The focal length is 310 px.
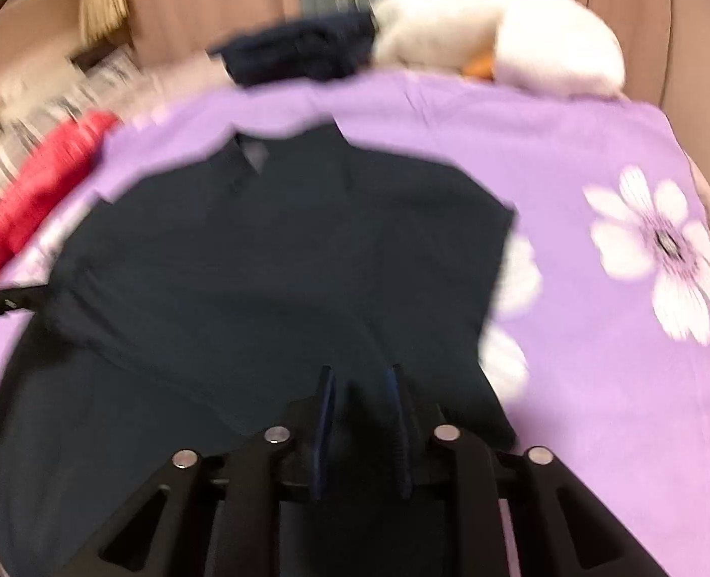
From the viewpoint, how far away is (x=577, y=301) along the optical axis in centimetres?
18.9

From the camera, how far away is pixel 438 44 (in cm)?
39.3

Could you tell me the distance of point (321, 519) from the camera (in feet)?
0.384

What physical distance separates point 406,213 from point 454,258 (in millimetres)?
58

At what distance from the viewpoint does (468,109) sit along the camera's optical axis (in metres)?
0.354

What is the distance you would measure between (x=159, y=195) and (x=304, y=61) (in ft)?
0.958

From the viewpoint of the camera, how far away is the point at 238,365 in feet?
0.566

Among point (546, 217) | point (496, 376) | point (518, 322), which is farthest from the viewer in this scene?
point (546, 217)

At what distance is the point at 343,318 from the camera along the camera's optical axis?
0.180 m

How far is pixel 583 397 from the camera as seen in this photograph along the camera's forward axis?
0.471ft

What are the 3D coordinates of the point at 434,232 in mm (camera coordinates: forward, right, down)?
(209, 55, -39)

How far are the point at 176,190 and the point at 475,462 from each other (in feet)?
1.386

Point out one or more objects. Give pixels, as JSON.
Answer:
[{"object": "red garment", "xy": [41, 195]}, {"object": "white plush toy", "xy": [498, 34]}]

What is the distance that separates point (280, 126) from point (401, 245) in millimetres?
342

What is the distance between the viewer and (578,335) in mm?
171

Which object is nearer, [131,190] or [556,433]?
[556,433]

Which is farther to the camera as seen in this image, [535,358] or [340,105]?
[340,105]

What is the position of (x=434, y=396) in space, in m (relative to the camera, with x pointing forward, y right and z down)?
(0.141, 0.038, 0.052)
